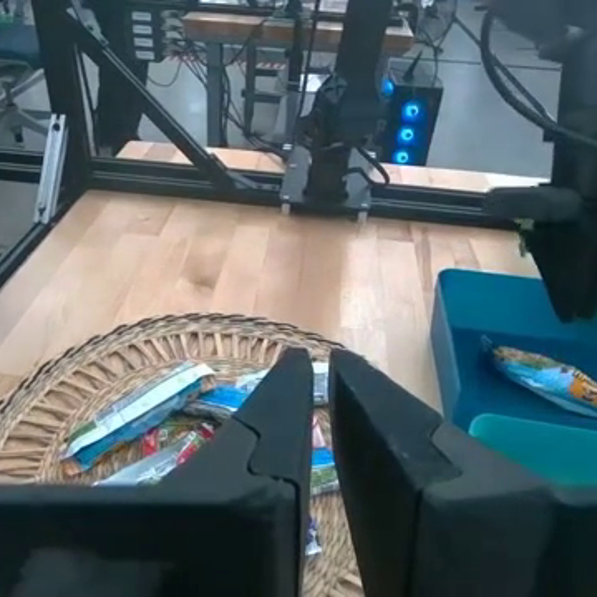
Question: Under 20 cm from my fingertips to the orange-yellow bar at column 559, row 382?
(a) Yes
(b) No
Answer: b

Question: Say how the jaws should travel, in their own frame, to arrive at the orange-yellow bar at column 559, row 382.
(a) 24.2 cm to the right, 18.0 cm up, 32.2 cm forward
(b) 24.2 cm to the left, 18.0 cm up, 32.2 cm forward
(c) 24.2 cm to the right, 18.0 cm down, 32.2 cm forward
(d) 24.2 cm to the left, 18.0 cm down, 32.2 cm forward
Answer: c

